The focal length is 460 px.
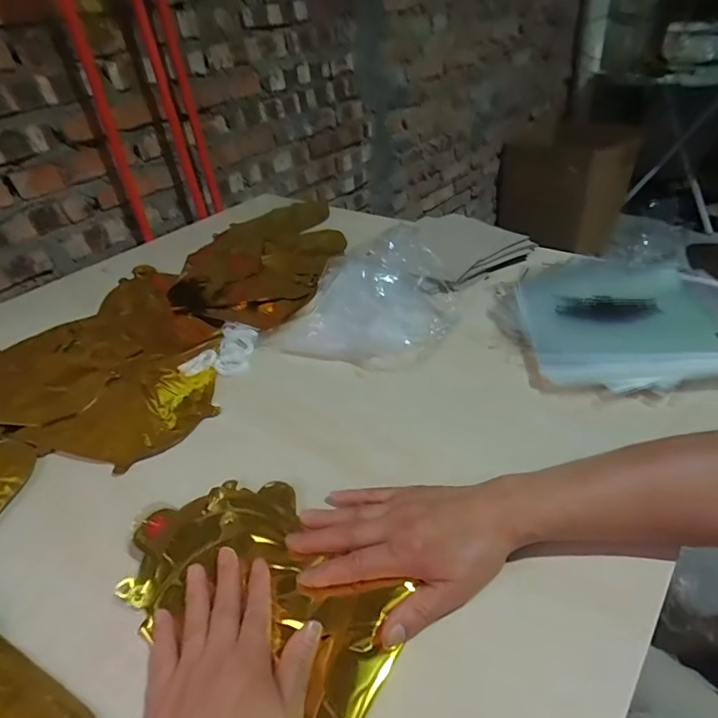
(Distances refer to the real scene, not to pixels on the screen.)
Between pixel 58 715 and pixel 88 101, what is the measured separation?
980 mm

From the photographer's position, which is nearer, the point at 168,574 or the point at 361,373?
the point at 168,574

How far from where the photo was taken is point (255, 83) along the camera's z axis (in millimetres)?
1144

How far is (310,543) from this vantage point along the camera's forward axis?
1.199 ft

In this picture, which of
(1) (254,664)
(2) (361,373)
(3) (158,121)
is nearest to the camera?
(1) (254,664)

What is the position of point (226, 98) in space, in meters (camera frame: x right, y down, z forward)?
(-0.316, -0.620, 1.093)

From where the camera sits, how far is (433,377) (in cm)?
53.3

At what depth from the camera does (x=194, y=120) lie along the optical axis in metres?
1.04

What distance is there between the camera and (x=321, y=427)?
0.48 metres

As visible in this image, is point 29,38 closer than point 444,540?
No

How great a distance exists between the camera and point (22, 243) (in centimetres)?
87.4

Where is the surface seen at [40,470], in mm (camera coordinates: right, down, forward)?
(-326, 114, 470)

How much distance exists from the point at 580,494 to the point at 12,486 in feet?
1.71

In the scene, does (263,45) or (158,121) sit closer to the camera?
(158,121)

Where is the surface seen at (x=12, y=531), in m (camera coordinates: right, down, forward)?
(-0.315, 0.157, 0.417)

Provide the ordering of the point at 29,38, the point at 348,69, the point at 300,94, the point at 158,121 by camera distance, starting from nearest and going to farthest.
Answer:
the point at 29,38
the point at 158,121
the point at 300,94
the point at 348,69

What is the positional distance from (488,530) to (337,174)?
130.1cm

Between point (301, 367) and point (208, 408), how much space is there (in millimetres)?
119

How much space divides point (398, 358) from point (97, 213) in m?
0.77

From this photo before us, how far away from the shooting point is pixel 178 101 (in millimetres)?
997

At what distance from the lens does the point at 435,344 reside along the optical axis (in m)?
0.56

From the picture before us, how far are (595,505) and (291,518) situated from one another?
0.24m

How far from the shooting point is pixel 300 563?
36.4 cm
